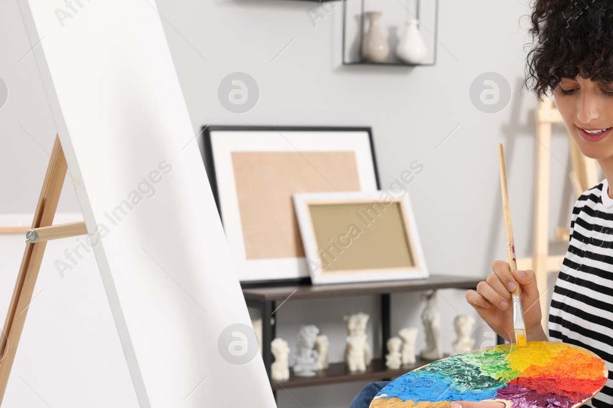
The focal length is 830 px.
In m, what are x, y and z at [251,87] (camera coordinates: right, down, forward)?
(-0.16, -0.34, 2.47)

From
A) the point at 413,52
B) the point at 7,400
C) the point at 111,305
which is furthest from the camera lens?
the point at 413,52

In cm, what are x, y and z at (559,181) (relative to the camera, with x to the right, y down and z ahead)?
(87, -8, 281)

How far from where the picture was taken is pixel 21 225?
2.23m

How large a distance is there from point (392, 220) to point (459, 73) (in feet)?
1.81

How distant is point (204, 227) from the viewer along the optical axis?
4.84 feet

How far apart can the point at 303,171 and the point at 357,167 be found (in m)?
0.18

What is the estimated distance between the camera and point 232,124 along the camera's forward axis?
2450 millimetres

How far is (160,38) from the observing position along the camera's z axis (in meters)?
1.55

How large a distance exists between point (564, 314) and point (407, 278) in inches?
50.4

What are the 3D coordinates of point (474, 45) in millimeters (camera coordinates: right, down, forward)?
(551, -519, 2704)

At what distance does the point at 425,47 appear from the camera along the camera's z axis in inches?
103

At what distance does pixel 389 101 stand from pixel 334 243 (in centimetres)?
51

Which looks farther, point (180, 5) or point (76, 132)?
point (180, 5)

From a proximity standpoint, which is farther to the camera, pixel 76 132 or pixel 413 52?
pixel 413 52

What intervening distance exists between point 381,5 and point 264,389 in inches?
58.7

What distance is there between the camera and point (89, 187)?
3.70 ft

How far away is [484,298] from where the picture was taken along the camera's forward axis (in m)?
1.34

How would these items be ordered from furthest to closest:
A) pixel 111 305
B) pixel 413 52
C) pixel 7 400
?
pixel 413 52 → pixel 7 400 → pixel 111 305

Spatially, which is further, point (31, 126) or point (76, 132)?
point (31, 126)

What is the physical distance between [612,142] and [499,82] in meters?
1.66

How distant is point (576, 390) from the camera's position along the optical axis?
3.19ft

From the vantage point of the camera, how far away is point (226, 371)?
1.39m
